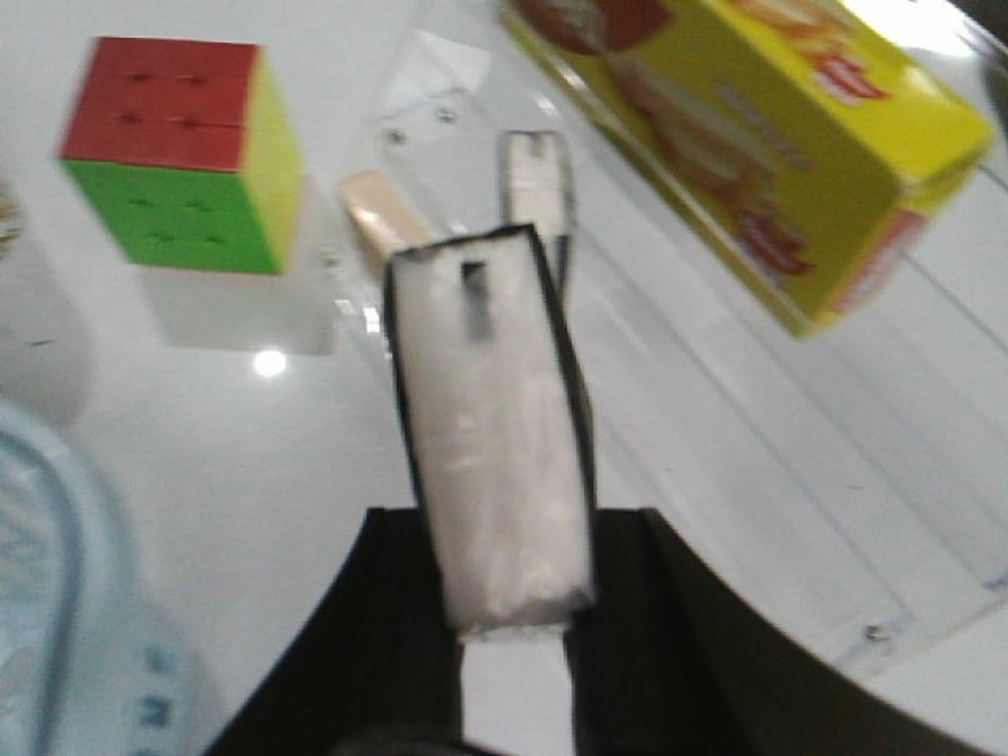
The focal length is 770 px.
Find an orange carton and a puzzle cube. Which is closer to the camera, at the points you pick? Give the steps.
Orange carton: pixel (810, 148), depth ≈ 23.7 cm
Puzzle cube: pixel (180, 148), depth ≈ 38.4 cm
Compare the depths: 23.7 < 38.4
Closer: orange carton
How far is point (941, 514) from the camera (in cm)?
41.8
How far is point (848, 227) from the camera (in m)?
0.24
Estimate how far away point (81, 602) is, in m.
0.20
